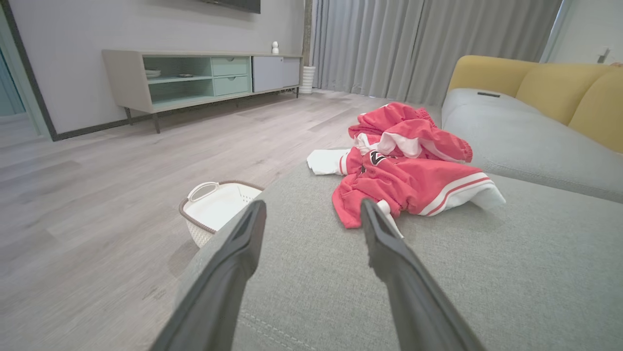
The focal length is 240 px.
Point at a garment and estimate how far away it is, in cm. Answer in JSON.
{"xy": [409, 176], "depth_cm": 31.5}
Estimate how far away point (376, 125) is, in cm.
43.9
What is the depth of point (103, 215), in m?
0.866
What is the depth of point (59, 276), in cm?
62.7
